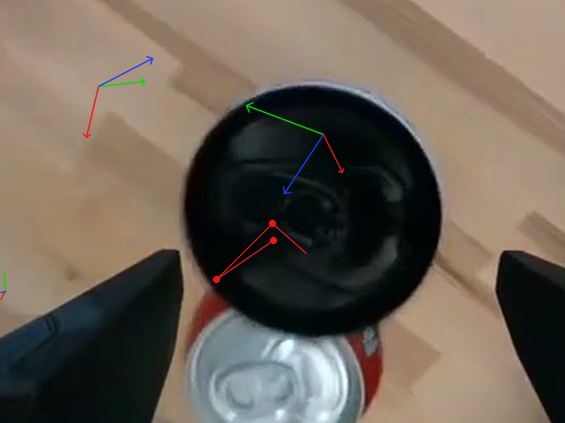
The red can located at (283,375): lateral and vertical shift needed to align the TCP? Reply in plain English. That's 1.7 cm to the left and 4.8 cm down.
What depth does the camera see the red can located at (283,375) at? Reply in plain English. Maybe 15.1 cm.
